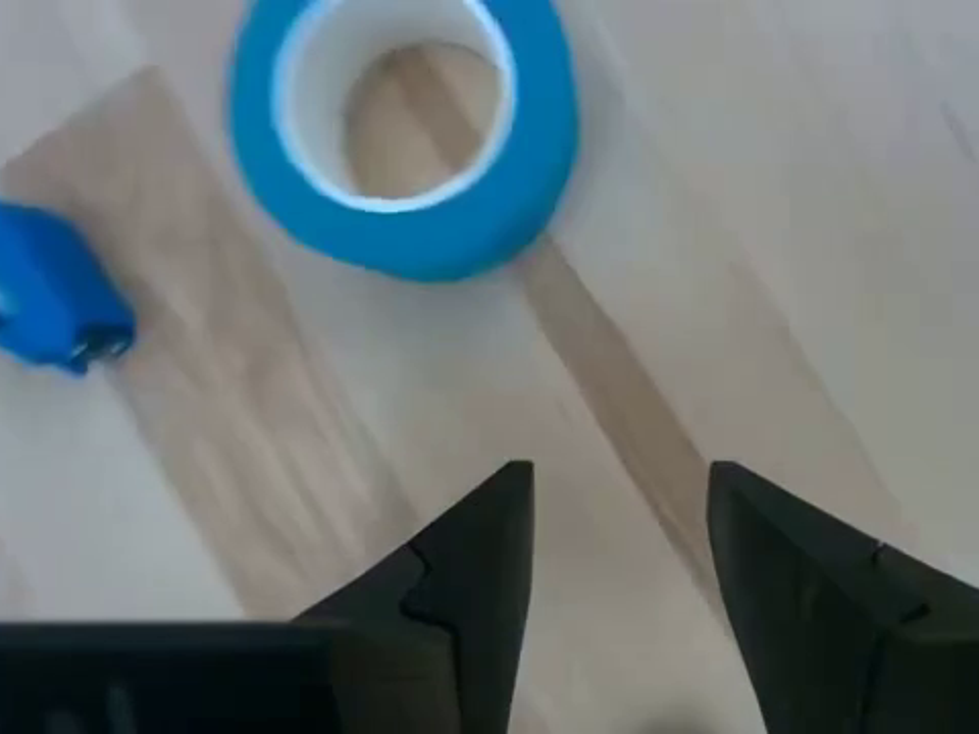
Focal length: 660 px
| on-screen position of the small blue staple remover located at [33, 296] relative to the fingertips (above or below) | above |
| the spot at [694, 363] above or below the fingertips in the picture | above |
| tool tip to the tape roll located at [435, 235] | 54 mm |
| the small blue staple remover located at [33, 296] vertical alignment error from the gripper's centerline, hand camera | up 26 mm |
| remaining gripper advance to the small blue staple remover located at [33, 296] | 30 mm |
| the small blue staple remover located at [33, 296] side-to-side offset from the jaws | left 115 mm |
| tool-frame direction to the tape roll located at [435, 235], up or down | up |
